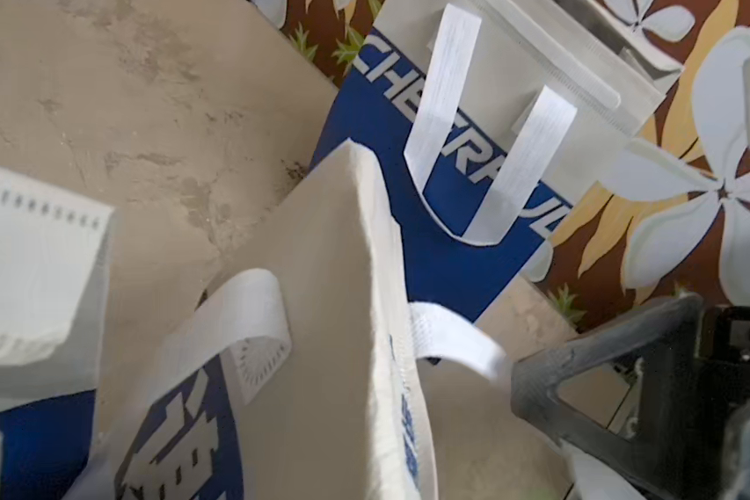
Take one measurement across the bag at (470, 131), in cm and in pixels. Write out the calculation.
True size ≈ 19.3 cm
Edges: (355, 58), (579, 200)
Size in the image = √((579 − 355)² + (200 − 58)²) = 265 px
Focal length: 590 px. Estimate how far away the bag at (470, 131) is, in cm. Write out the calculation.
Depth = focal length × true size ÷ size in the image = 590 × 19.3 ÷ 265 = 43.0 cm
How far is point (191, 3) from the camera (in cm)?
70.3
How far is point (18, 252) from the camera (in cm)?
9.6
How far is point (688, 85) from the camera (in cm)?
57.6
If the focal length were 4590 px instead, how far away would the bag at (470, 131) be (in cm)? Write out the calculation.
Depth = focal length × true size ÷ size in the image = 4590 × 19.3 ÷ 265 = 334.3 cm
